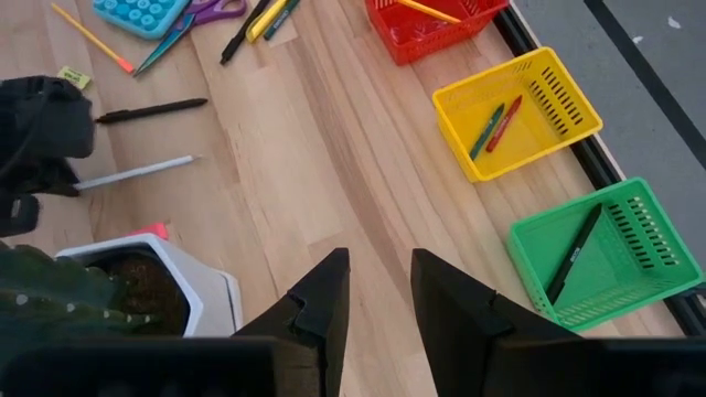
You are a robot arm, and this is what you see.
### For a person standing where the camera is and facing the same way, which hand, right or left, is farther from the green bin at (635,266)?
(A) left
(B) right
A

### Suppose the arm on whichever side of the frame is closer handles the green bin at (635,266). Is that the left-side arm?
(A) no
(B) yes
A

